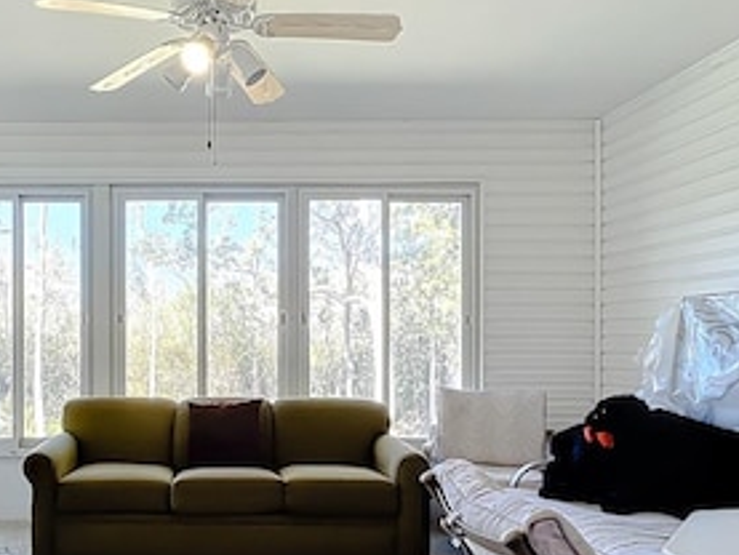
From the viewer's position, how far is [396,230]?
5.39 meters

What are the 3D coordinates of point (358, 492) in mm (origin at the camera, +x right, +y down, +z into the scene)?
(-70, 1094, 3885)

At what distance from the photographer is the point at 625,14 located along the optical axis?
3.81m

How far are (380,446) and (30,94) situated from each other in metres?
2.89

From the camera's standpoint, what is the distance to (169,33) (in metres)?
3.69

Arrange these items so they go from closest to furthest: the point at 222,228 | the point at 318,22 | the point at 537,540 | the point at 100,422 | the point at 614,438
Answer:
the point at 537,540
the point at 318,22
the point at 614,438
the point at 100,422
the point at 222,228

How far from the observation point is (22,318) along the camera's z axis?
4.90 meters

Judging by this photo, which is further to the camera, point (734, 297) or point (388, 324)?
point (388, 324)

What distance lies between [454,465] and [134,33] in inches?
104

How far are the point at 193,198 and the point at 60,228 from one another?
0.92 metres

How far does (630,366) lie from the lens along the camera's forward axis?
5151mm

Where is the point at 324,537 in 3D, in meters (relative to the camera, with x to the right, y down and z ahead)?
(-0.24, 1.32, 3.84)

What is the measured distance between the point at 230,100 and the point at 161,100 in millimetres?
420

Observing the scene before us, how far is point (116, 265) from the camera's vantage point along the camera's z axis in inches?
197

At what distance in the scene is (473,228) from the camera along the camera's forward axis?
5.46 m

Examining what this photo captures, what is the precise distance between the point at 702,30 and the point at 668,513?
227 centimetres

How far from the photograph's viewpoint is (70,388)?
4906mm

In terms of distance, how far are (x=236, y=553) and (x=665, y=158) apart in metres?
3.27

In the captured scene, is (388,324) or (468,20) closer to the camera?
(468,20)

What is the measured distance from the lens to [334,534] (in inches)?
152

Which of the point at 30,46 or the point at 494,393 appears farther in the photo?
the point at 494,393

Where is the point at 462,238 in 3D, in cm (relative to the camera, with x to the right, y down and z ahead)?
(58, -24, 547)

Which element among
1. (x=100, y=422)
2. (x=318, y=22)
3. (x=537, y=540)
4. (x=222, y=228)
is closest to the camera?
(x=537, y=540)
